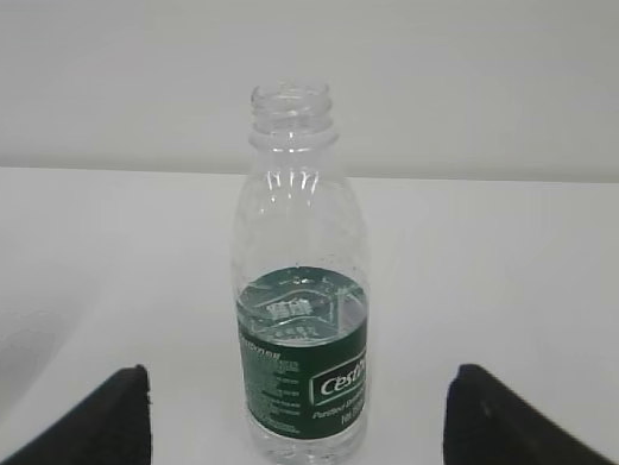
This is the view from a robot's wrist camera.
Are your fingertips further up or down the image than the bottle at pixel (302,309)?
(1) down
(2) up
1
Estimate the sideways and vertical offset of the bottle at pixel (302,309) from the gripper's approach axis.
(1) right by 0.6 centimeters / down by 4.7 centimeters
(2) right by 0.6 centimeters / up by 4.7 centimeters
1
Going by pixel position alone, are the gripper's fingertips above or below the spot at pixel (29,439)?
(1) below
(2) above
2
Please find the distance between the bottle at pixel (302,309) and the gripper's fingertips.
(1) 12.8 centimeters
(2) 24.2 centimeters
1
